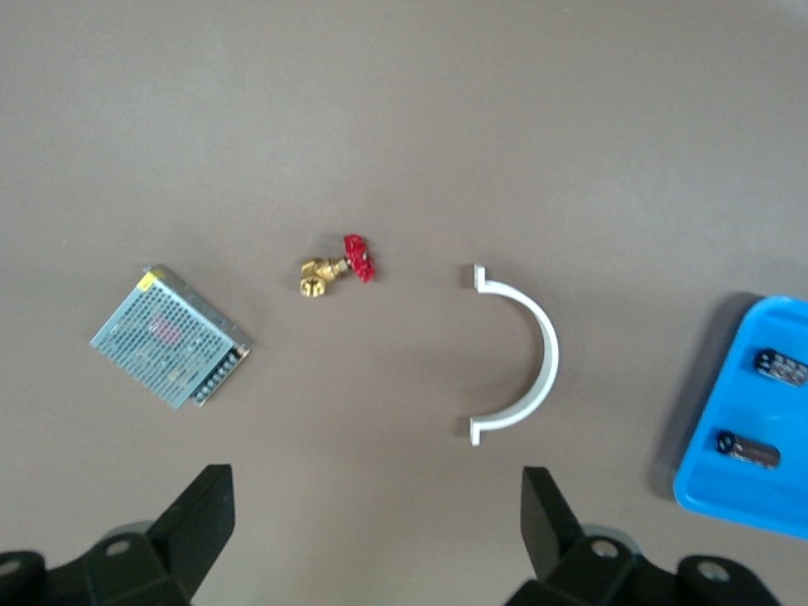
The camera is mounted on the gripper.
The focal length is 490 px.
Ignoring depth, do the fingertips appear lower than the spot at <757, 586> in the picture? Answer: no
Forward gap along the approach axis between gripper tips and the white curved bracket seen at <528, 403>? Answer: approx. 36.8cm
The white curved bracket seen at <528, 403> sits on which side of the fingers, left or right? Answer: right
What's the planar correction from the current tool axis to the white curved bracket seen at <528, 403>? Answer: 14.2cm right; 7.5cm down
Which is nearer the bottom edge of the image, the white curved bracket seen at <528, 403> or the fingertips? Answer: the fingertips
